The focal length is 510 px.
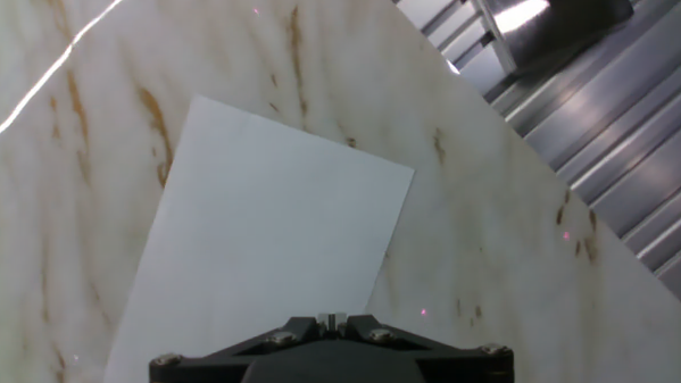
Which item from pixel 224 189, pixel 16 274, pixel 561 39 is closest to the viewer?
pixel 561 39

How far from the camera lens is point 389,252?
1.473 ft

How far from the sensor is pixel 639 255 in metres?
0.43

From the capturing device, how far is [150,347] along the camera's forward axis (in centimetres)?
48.0

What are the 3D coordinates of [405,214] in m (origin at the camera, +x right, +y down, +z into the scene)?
(0.056, 0.020, 0.445)

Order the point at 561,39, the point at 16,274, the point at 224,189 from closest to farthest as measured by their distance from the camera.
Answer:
1. the point at 561,39
2. the point at 224,189
3. the point at 16,274

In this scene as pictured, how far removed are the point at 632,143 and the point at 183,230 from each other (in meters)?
0.39

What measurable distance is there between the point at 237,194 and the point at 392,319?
0.18m

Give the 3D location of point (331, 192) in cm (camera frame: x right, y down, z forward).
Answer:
(-0.8, 0.1, 45.2)

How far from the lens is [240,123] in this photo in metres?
0.46

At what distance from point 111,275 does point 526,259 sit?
14.66 inches

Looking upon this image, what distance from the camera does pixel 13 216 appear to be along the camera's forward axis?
1.604 ft

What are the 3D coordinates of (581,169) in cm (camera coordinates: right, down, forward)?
(20.1, -1.8, 43.0)

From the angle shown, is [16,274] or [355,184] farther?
[16,274]

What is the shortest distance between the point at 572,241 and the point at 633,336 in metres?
0.09

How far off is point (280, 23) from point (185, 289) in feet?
0.83

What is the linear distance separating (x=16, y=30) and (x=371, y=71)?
334mm

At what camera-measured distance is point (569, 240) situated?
17.00 inches

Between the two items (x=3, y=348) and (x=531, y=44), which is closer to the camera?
(x=531, y=44)

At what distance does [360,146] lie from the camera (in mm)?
447

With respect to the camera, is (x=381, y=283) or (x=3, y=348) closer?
(x=381, y=283)

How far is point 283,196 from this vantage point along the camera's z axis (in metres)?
0.46

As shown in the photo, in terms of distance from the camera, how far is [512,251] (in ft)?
1.43
